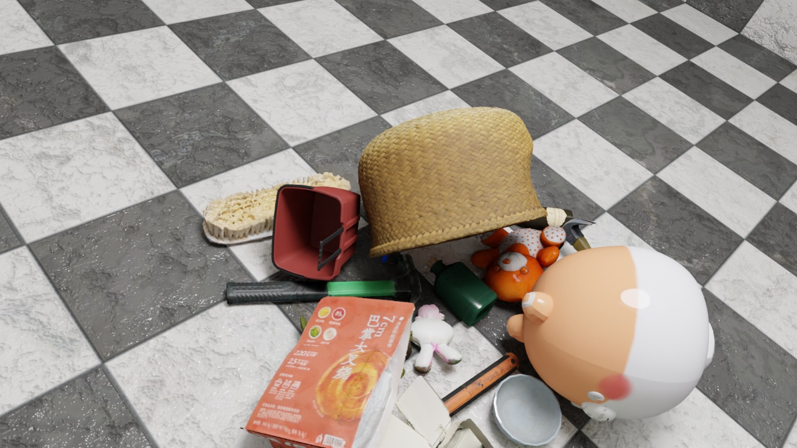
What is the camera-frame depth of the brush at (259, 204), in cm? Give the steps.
Edges: (202, 224), (350, 188)
Actual size across the line of sight ≈ 27.1 cm
Apparent size = √((350 - 202)² + (224 - 188)²) = 152 px
Focal length ≈ 570 px
Depth = focal length · actual size / apparent size = 570 · 27.1 / 152 = 101.6 cm
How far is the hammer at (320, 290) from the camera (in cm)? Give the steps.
Edges: (225, 285), (420, 283)
Actual size across the line of sight ≈ 31.9 cm
Apparent size = √((420 - 225)² + (285 - 283)²) = 195 px
Depth = focal length · actual size / apparent size = 570 · 31.9 / 195 = 93.2 cm
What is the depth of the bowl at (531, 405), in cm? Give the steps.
Edges: (527, 375), (527, 446)
Actual size across the line of sight ≈ 10.7 cm
Apparent size = 446 - 375 = 71 px
Depth = focal length · actual size / apparent size = 570 · 10.7 / 71 = 85.9 cm
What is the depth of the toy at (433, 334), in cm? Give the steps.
Edges: (425, 304), (425, 373)
Actual size across the line of sight ≈ 11.1 cm
Apparent size = 373 - 304 = 69 px
Depth = focal length · actual size / apparent size = 570 · 11.1 / 69 = 91.7 cm
